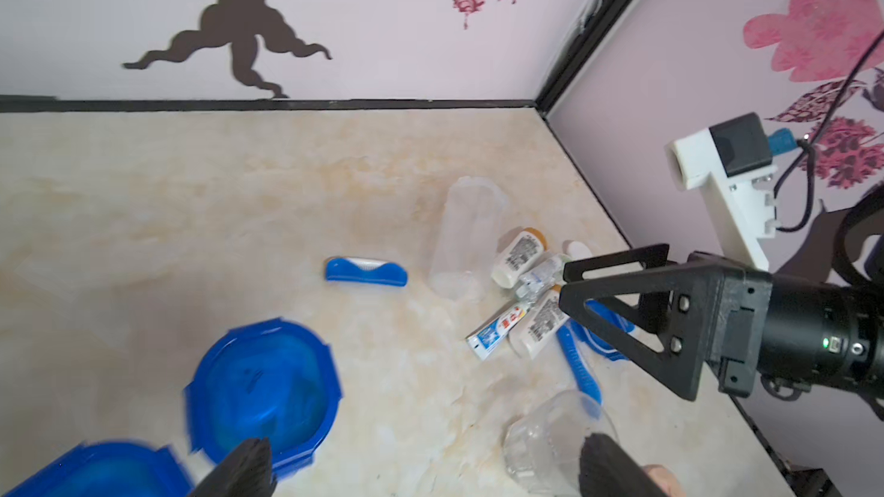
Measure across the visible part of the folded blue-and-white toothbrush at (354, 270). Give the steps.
Real span ≈ 9.7 cm
Edge pixels: (325, 268), (407, 275)
Span in pixels = √((407 − 325)² + (275 − 268)²) = 82 px
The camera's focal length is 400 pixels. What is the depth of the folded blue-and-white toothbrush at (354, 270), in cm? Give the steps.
Distance = focal length × real span / span in pixels = 400 × 9.7 / 82 = 47.3 cm
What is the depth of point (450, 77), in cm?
72.4
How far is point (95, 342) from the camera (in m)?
0.339
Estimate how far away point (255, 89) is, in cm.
56.5
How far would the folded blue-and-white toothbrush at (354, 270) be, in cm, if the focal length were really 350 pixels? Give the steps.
Distance = focal length × real span / span in pixels = 350 × 9.7 / 82 = 41.4 cm
